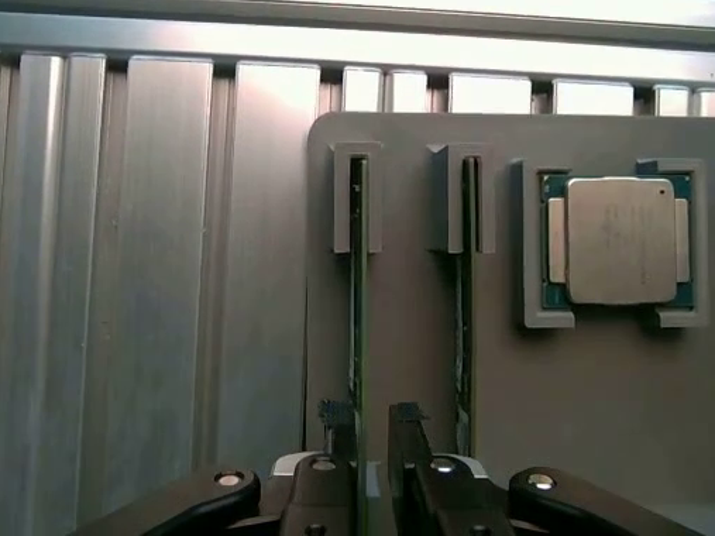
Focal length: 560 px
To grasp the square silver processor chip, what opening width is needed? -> Roughly 3.7 centimetres
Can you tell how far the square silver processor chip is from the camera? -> Roughly 18.6 centimetres
